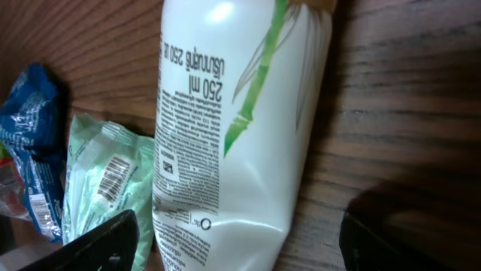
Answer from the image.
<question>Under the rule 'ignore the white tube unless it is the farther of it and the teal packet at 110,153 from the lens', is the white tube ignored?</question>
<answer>yes</answer>
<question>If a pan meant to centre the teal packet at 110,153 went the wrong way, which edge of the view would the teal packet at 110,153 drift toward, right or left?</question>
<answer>left</answer>
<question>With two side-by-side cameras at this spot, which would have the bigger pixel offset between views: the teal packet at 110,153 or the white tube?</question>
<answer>the white tube</answer>
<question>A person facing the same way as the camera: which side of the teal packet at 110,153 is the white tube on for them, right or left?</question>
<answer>right</answer>
